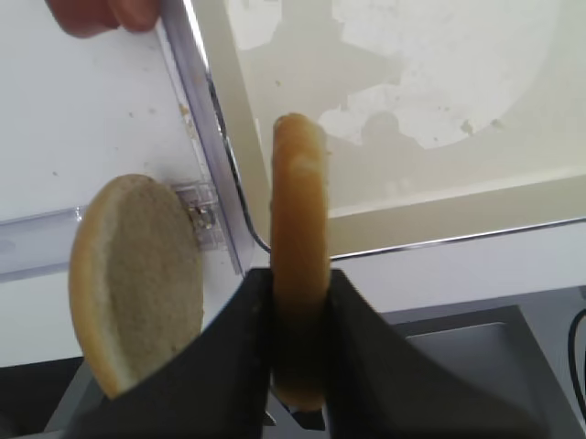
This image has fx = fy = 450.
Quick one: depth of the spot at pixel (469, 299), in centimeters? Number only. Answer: 25.9
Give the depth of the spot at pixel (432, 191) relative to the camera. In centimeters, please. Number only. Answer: 22.6
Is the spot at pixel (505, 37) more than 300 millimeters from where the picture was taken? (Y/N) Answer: N
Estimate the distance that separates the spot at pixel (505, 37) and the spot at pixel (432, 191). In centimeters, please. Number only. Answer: 7.6
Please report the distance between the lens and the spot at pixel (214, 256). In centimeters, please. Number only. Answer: 24.4
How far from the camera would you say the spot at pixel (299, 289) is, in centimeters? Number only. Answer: 10.1
